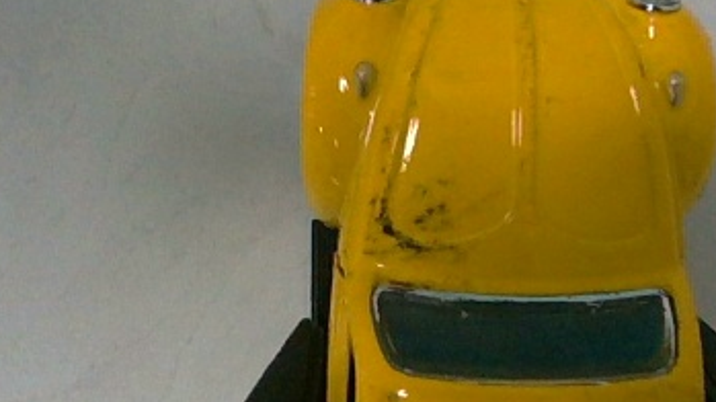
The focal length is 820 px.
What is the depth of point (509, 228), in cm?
7.8
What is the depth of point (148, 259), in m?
0.107
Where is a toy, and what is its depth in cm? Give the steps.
Position in the image: (507, 126)
Edges: (333, 299), (692, 299)
Apparent size = 692 - 333 = 359 px
True size ≈ 3.5 cm
Distance = focal length × true size / apparent size = 820 × 3.5 / 359 = 8.0 cm
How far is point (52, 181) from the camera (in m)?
0.106
